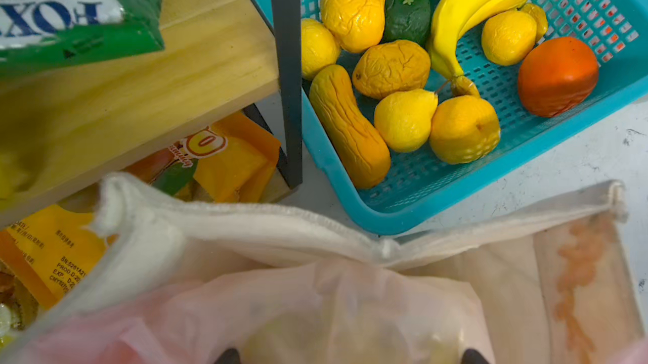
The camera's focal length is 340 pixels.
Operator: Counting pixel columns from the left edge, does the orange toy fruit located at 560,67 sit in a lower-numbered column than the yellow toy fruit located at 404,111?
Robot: No
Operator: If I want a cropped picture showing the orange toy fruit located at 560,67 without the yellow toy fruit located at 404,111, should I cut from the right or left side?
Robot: Left
